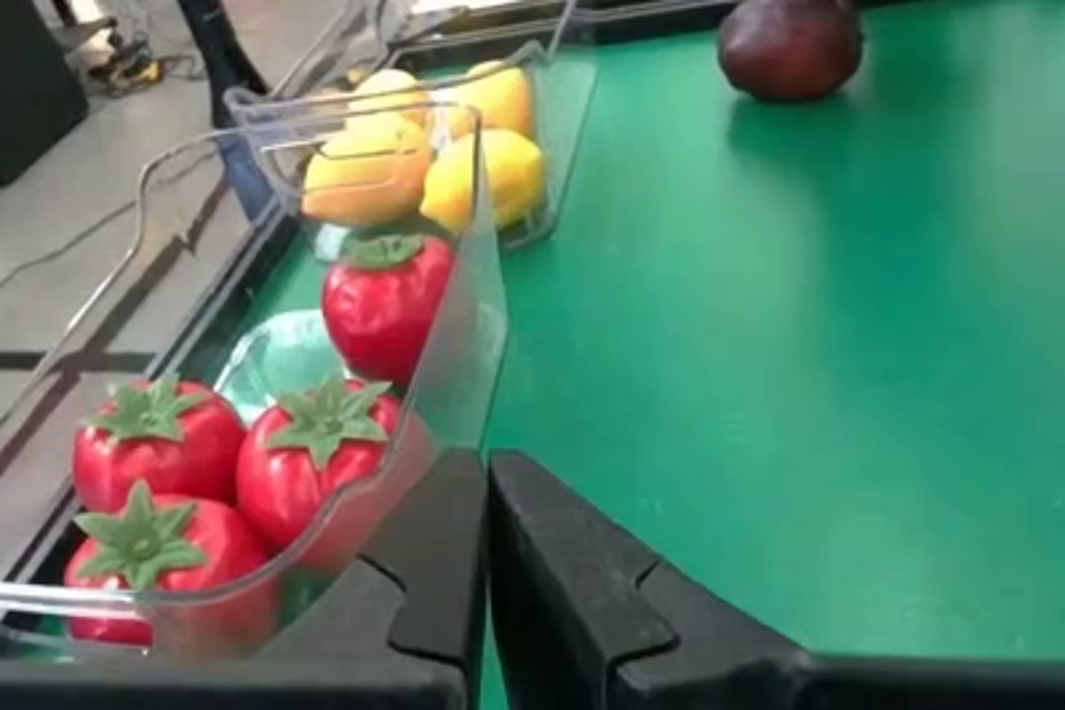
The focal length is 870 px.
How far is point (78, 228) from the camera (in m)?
2.808
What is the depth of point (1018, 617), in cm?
24.8
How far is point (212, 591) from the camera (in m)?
0.255
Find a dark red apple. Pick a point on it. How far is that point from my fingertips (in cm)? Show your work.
Where the fingertips would meet: at (491, 495), depth ≈ 11.0 cm
Dark red apple: at (794, 28), depth ≈ 47.0 cm
Forward = object depth - fingertip depth = 47.0 - 11.0 = 36.0 cm
Right of the fingertips ≈ 19.9 cm
Down from the fingertips ≈ -19.2 cm
Distance = sqrt(forward^2 + right^2 + down^2) = sqrt(36.0^2 + 19.9^2 + (-19.2)^2) = 45.4 cm
